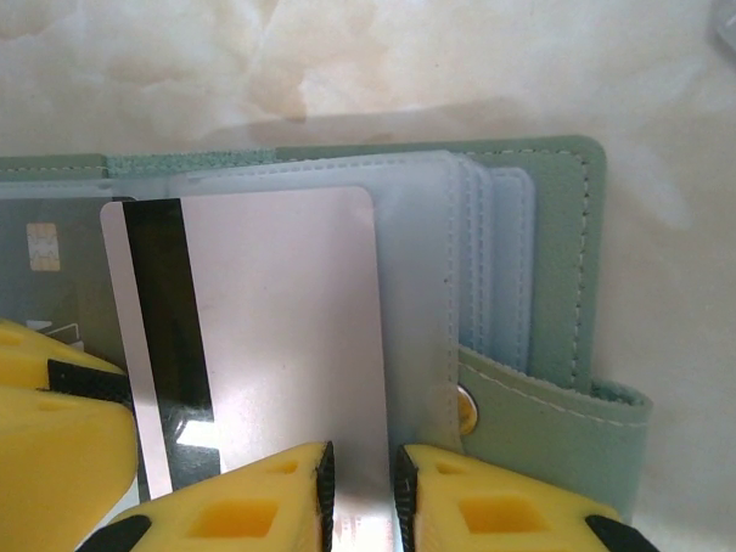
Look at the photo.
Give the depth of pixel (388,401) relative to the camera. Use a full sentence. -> Looking through the camera, pixel (388,401) is about 0.086 m away.
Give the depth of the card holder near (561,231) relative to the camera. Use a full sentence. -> Looking through the camera, the card holder near (561,231) is about 0.081 m away.
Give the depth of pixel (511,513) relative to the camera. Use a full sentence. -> Looking through the camera, pixel (511,513) is about 0.070 m away.
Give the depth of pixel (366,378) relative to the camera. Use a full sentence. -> Looking through the camera, pixel (366,378) is about 0.086 m away.
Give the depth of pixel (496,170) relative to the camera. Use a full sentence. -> Looking through the camera, pixel (496,170) is about 0.081 m away.
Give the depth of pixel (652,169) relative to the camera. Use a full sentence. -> Looking through the camera, pixel (652,169) is about 0.077 m away.
